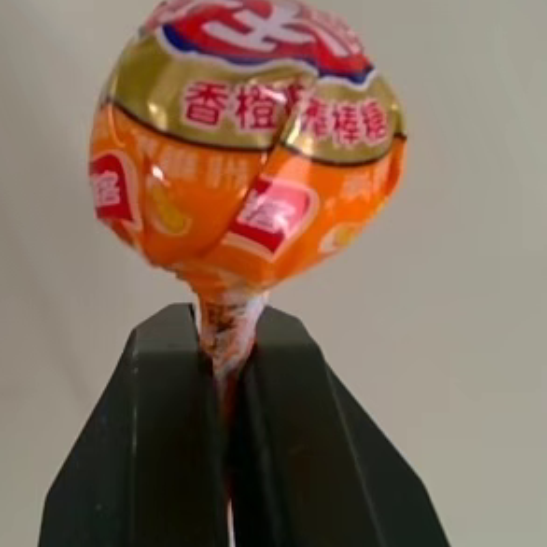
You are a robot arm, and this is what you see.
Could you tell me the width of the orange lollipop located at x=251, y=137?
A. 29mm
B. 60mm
A. 29mm
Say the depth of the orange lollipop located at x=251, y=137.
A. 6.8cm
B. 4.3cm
A. 6.8cm
